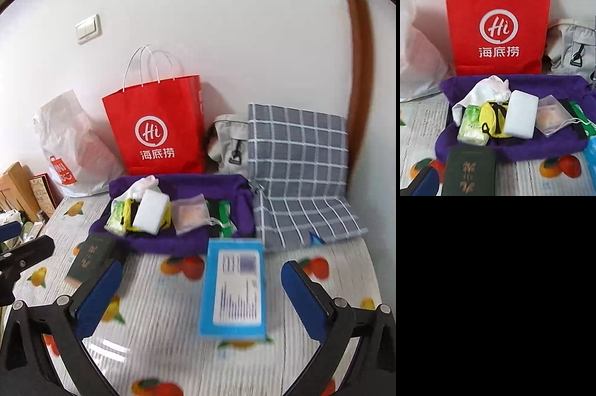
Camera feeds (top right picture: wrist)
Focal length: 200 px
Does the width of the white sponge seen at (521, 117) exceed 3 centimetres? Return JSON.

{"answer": true}

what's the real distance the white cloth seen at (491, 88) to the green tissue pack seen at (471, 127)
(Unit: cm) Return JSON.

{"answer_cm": 10.6}

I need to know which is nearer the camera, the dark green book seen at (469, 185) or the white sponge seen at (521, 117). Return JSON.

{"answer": "dark green book"}

